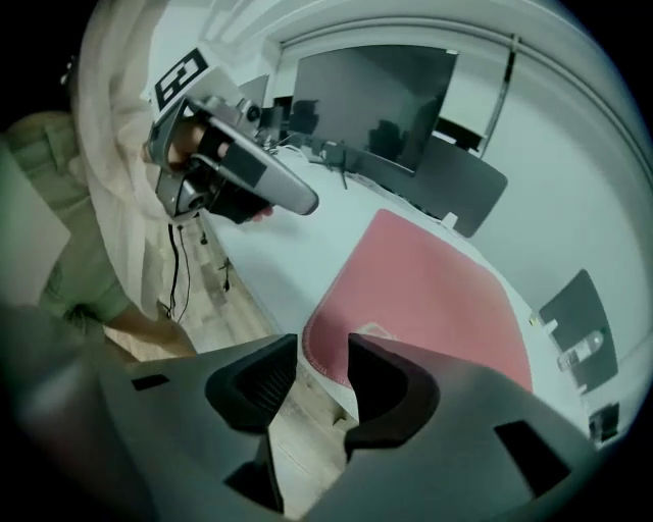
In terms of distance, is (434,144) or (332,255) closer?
(332,255)

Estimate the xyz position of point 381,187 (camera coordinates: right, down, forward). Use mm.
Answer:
(214, -276, 549)

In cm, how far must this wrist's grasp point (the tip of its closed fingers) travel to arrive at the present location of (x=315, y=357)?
3.0

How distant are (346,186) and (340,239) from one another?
0.281 metres

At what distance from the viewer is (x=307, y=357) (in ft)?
0.368

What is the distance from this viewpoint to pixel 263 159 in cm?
9.1

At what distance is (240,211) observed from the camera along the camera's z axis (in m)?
0.148

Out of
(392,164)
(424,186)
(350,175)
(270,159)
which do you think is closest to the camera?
(270,159)

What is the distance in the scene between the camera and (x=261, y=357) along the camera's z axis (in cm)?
6.4

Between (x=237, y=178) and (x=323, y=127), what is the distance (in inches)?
21.86

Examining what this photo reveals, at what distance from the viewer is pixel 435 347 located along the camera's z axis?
0.141 m

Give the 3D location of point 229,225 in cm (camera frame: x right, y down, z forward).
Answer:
(-14.3, -4.8, 20.4)

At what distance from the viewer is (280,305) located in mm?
142

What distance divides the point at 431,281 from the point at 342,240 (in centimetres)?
16.1

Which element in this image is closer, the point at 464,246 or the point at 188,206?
the point at 188,206

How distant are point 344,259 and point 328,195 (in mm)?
221

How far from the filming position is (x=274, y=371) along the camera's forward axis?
74 millimetres

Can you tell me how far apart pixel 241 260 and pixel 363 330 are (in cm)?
15.5

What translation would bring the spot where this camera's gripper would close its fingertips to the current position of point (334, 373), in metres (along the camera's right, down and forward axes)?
(0.014, 0.041, 0.002)

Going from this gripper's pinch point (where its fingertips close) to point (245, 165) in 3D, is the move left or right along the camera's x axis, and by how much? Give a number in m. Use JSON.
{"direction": "left", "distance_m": 0.049}

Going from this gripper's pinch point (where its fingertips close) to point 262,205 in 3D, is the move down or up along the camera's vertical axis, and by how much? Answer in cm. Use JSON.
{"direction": "up", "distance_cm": 10.5}

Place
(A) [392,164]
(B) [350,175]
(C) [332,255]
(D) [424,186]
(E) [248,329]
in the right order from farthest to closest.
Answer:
1. (E) [248,329]
2. (B) [350,175]
3. (D) [424,186]
4. (A) [392,164]
5. (C) [332,255]

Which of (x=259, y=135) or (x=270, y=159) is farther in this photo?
(x=259, y=135)

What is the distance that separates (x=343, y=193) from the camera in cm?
40.3

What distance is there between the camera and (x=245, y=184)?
9.8 centimetres

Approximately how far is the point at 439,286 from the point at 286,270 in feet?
0.776

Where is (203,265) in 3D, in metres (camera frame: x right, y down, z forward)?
(-0.847, 0.052, 0.907)
